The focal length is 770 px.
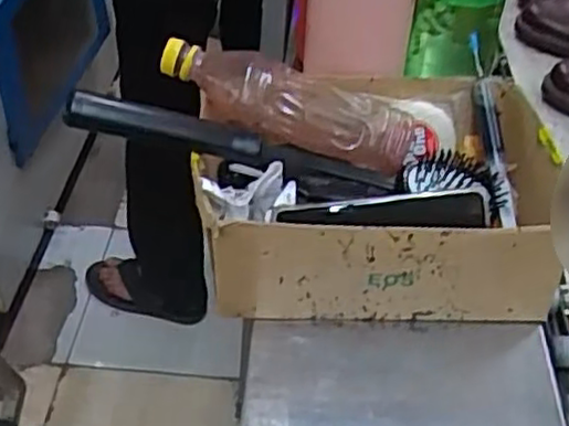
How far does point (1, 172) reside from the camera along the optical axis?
141.5 centimetres

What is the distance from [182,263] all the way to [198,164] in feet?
2.768

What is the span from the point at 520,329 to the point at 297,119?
9.66 inches

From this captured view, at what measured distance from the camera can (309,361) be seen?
1.934ft

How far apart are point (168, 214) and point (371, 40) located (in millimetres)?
680

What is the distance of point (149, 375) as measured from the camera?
1.453 metres

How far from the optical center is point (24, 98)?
4.581 ft

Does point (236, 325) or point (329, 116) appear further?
point (236, 325)

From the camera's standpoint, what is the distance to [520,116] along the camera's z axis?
2.206 ft

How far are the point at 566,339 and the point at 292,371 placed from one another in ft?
0.766

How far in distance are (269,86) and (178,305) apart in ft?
3.014

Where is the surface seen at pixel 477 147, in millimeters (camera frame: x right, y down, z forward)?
(173, -59, 695)

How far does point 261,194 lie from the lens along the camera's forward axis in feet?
2.025

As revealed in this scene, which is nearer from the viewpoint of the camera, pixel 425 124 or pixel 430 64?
pixel 425 124

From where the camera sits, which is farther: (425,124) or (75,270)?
(75,270)

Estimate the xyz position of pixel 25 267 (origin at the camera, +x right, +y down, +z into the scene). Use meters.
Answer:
(-0.522, 0.110, 1.542)

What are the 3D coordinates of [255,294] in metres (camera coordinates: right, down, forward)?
(-0.022, 0.062, 0.587)

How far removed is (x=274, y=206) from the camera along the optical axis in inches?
24.02

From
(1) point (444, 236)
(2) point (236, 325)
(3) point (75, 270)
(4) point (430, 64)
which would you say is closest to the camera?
(1) point (444, 236)

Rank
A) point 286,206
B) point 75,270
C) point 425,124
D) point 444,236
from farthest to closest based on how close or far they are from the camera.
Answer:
1. point 75,270
2. point 425,124
3. point 286,206
4. point 444,236

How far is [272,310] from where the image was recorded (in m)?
0.601

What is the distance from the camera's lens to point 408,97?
68.6 centimetres

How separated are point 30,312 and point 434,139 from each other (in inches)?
45.27
